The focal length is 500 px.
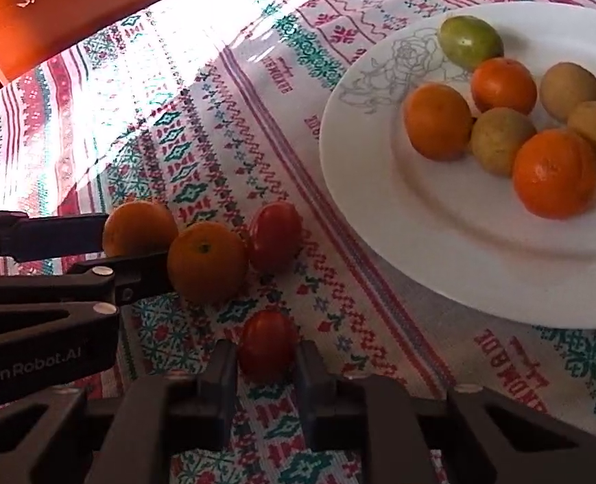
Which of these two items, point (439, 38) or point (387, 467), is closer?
point (387, 467)

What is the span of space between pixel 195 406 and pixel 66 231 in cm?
14.2

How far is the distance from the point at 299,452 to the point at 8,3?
387mm

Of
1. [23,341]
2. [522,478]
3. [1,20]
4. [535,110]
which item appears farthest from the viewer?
[1,20]

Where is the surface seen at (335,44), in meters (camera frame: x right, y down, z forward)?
(0.023, -0.116, 0.286)

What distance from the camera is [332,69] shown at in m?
0.270

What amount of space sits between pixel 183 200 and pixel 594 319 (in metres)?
0.179

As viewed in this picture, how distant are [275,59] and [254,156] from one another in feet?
0.262

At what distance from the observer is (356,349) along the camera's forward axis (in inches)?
6.54

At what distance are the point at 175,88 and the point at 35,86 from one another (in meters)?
0.147

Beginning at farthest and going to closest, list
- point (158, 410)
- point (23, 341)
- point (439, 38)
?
point (439, 38)
point (23, 341)
point (158, 410)

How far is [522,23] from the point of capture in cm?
24.0

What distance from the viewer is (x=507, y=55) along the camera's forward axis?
23.4cm

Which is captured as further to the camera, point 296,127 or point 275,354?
point 296,127

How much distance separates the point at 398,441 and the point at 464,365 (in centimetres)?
8.4

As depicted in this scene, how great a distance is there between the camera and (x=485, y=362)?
0.147m

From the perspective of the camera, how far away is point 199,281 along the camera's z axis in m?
0.180

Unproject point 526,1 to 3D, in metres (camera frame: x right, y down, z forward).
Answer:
(0.132, -0.135, 0.245)

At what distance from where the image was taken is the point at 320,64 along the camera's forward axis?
0.905ft

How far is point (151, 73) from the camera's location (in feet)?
1.017

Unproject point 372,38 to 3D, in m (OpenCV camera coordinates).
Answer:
(0.045, -0.119, 0.281)

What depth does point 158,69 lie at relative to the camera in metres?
0.308

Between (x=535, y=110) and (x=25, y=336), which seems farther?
(x=535, y=110)
